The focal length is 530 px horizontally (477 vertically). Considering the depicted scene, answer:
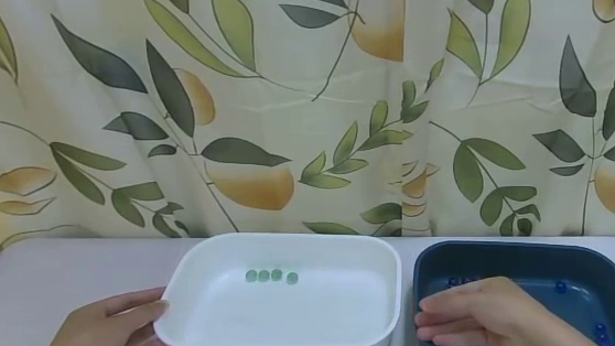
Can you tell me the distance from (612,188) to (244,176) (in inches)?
18.63

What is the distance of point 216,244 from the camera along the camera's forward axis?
0.68 m

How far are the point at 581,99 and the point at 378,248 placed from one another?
12.57 inches

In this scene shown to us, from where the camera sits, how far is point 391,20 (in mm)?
550

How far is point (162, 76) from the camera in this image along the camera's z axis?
610mm

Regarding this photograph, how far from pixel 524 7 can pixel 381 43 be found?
158mm

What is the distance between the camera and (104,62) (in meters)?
0.62

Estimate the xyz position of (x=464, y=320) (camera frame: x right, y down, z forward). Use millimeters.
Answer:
(147, 157, 494)

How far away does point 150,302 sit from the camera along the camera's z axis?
58.4cm

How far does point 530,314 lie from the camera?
16.31 inches

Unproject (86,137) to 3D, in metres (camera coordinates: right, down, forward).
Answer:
(-0.227, -0.044, 0.638)

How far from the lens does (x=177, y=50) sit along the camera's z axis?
0.57m

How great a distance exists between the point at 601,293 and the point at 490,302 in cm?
22.7

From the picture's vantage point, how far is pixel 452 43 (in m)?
0.53

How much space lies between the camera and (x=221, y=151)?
2.154ft

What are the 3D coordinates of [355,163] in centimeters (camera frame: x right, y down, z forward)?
(5.8, -1.2, 65.8)

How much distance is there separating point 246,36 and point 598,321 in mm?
518
